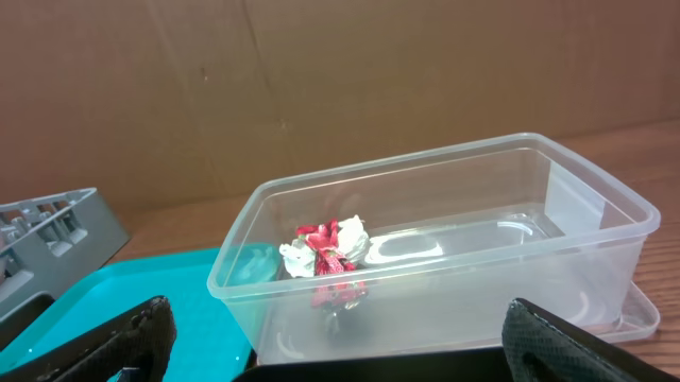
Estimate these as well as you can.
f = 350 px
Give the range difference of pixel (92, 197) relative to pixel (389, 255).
About 15.5 cm
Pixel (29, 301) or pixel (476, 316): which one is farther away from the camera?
Pixel (29, 301)
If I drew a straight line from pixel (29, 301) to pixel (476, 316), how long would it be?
About 52.4 cm
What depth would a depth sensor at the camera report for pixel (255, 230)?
About 35.4 cm
